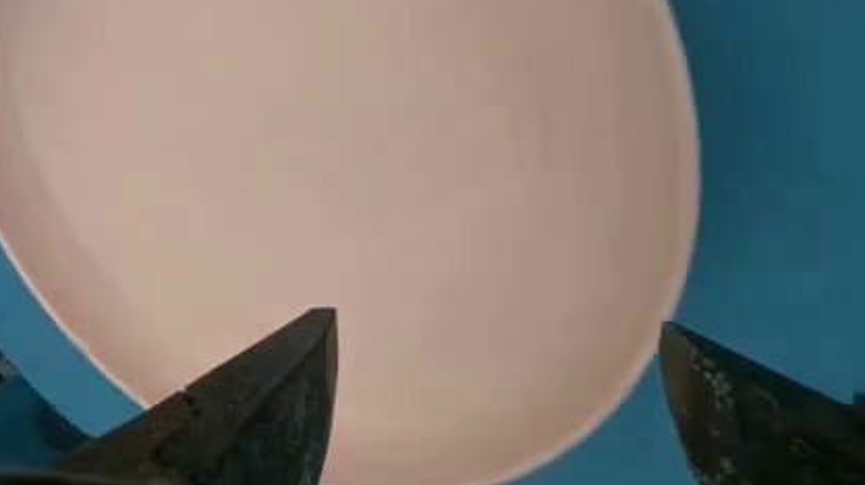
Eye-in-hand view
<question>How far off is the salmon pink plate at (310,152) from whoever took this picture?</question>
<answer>I'd estimate 185 mm.</answer>
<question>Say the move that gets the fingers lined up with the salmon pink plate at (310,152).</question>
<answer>Translate 42 mm left and 7 mm up.</answer>
